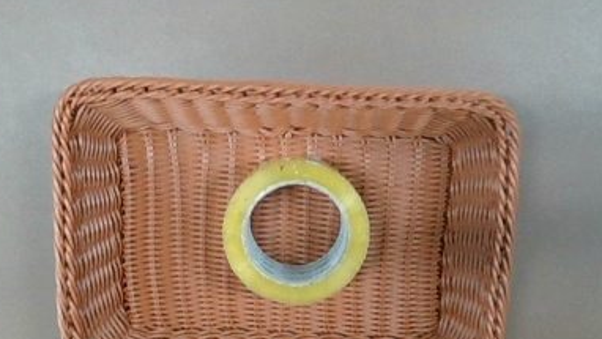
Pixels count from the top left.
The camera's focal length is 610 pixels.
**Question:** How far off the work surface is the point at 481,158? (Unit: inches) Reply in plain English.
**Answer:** Its height is 1.6 in.

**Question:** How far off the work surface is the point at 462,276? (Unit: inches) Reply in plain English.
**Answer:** Its height is 1.1 in.

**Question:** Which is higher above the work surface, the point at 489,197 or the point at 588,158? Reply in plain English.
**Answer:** It's the point at 489,197.

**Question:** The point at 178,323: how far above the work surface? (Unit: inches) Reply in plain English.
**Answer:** It's 0.0 in up.

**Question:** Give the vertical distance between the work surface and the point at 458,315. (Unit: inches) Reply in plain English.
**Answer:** Its height is 1.0 in.

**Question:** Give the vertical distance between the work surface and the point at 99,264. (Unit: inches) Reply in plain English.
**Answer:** It's 1.1 in up.

